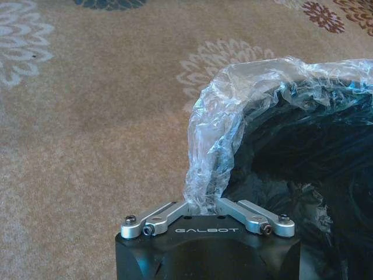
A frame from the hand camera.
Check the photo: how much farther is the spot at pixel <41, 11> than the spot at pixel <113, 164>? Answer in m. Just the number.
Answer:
0.143
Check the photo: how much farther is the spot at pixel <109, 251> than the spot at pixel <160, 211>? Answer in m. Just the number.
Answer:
0.232
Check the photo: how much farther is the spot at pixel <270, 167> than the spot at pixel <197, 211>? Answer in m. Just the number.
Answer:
0.085
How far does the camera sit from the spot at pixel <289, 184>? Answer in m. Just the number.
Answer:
0.265
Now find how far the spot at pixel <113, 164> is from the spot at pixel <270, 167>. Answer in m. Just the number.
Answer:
0.311
